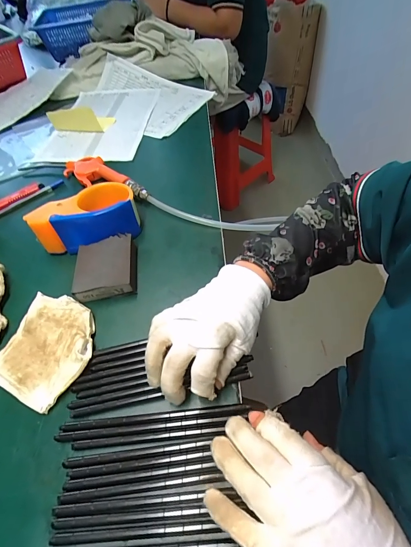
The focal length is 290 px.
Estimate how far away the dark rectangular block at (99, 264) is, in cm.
37.0
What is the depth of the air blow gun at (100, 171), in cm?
48.7
